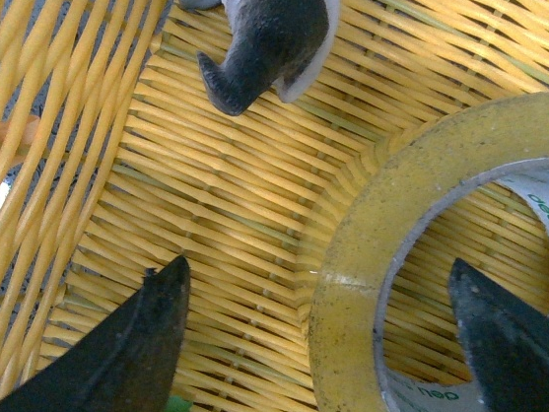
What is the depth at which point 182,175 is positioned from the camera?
0.13m

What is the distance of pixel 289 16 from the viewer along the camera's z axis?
0.09 metres

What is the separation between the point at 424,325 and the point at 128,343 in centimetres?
10.7

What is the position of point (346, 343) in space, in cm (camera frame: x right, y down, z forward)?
(1.6, 3.0, 8.7)

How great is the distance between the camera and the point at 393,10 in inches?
5.21

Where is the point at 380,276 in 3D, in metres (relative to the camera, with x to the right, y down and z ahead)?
(0.023, 0.015, 0.086)

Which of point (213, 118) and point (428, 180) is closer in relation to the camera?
point (428, 180)

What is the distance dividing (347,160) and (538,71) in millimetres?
75

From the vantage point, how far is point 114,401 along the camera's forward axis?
64mm

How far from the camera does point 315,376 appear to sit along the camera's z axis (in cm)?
8.7

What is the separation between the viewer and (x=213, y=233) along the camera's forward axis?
0.13m

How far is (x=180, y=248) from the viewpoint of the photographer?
13.2 centimetres

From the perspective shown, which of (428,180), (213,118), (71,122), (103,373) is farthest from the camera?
(213,118)

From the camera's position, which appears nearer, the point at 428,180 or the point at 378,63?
the point at 428,180

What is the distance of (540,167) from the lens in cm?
8.7

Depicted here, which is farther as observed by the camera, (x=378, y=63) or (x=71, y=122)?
(x=378, y=63)

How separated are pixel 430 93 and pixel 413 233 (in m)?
0.07

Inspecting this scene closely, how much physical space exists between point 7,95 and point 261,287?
0.09 metres

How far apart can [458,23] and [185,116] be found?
99 mm

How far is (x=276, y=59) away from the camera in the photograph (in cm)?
9.1

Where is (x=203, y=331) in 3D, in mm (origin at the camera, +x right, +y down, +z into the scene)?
(-24, 43, 135)

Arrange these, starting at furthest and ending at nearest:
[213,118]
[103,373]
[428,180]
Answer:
1. [213,118]
2. [428,180]
3. [103,373]

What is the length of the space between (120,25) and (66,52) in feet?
0.06
